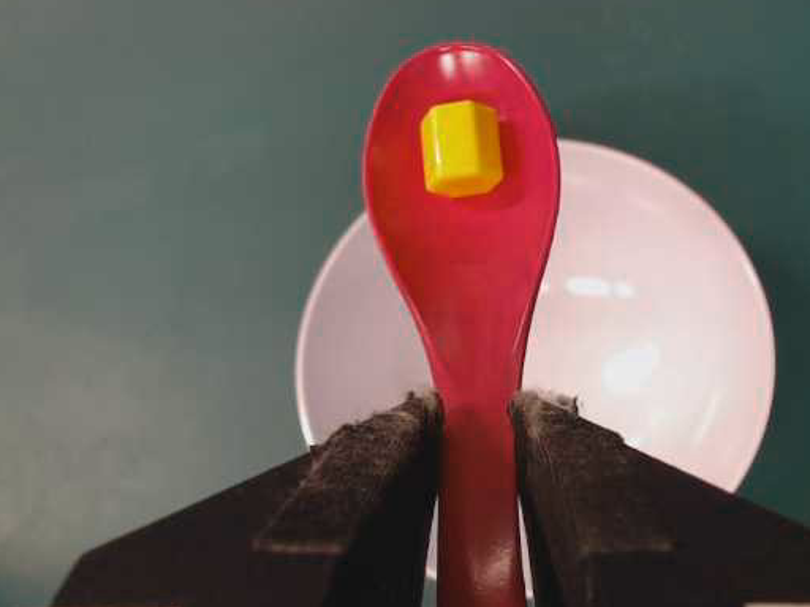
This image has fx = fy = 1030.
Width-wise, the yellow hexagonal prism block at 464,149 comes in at 1.2 centimeters.
